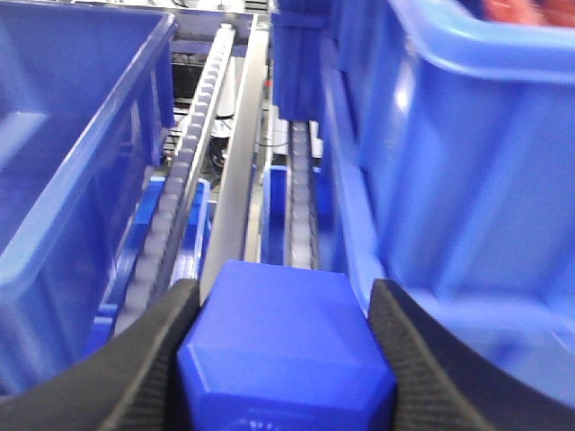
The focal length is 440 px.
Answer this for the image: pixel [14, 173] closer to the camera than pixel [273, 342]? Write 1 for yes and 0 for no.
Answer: 0
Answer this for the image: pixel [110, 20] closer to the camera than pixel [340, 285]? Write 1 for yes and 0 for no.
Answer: 0
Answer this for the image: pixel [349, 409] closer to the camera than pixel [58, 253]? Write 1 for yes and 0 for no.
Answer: 1
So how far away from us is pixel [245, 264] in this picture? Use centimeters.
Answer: Around 13.3 centimetres.
